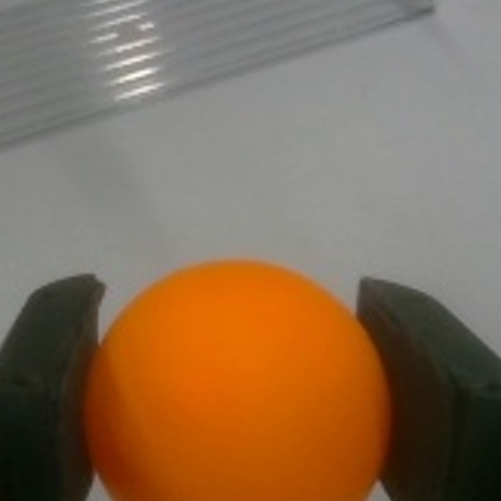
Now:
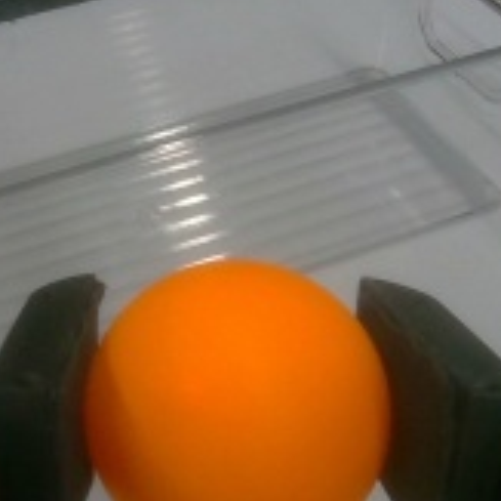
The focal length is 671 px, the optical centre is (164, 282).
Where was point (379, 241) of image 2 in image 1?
[327, 43]
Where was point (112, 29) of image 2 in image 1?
out of view
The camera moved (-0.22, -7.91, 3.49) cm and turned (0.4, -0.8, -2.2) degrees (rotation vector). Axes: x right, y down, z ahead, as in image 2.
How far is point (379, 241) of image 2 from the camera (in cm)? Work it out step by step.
Same point in image 1: (327, 43)
Lens distortion: small
Without the rotation = (327, 43) rotated by (-0.4, 0.8, 2.2) degrees = (346, 54)
Shift in y = 54 - 241 = -187 px
Pixels from centre = 54 - 282 = -228 px
Depth = (focal length * move down - pixels from centre * move ahead) / shift = (671 * (-7.91) - (-228) * 3.49) / (-187) = (-5307.61 - (-795.72)) / (-187) = -4511.89 / (-187) = 24.1 cm
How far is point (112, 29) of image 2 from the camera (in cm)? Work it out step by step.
Same point in image 1: out of view, so can't triangulate
Depth: about 24.1 cm
